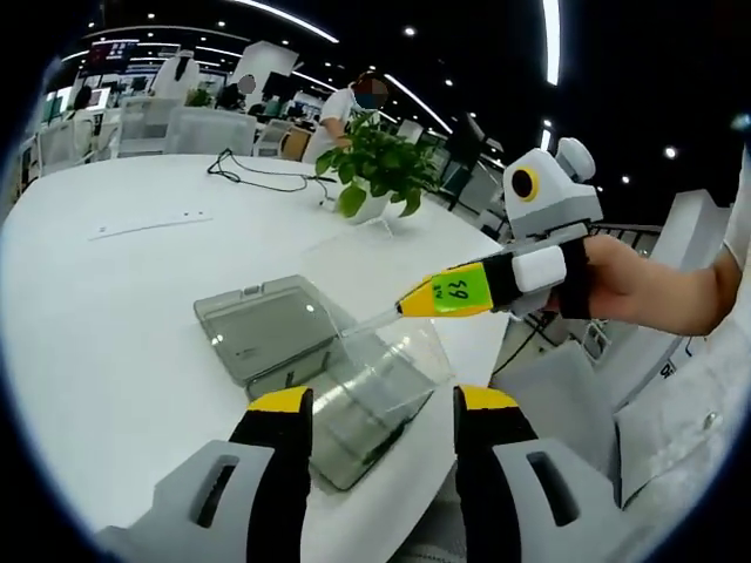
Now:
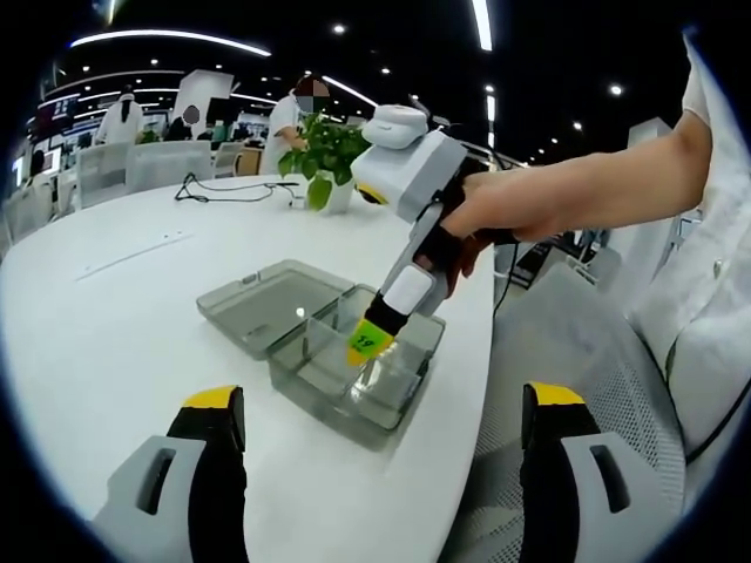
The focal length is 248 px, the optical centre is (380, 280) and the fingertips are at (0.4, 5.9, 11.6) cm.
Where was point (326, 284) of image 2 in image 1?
[328, 314]
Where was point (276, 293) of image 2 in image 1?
[276, 311]
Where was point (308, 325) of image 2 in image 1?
[297, 358]
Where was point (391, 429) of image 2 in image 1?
[343, 491]
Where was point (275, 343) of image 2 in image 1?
[261, 372]
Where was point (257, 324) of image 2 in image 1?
[248, 345]
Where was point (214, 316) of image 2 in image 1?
[208, 323]
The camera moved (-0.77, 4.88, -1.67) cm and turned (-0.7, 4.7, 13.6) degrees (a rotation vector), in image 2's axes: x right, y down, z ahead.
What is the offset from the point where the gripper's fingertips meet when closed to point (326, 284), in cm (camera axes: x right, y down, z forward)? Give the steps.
Same point in image 1: (328, 314)
Lens distortion: small
Corrected for the turn = (328, 314) rotated by (0.7, -4.7, -13.6) degrees = (316, 325)
Shift in y = 325 - 284 = 41 px
Pixels from centre = 325 - 280 = 45 px
Depth = (focal length * move down - pixels from centre * move ahead) / shift = (248 * 4.88 - 45 * (-1.67)) / 41 = (1210.24 - (-75.15)) / 41 = 1285.39 / 41 = 31.4 cm
Right of the camera: about -7.0 cm
Down from the camera: about 0.6 cm
From the fingertips = (right, down, depth) - fingertips = (-7.0, 0.6, 31.4) - (0.4, 5.9, 11.6) = (-7.4, -5.3, 19.8) cm
Between the fingers? no
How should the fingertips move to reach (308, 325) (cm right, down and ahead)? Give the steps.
Same point in image 1: (297, 358)
Lens distortion: too large to triangulate
Estimated depth: about 21.5 cm
Right of the camera: about -6.6 cm
Down from the camera: about 4.1 cm
From the fingertips = (right, down, depth) - fingertips = (-6.6, 4.1, 21.5) - (0.4, 5.9, 11.6) = (-7.0, -1.8, 9.9) cm
Between the fingers? no
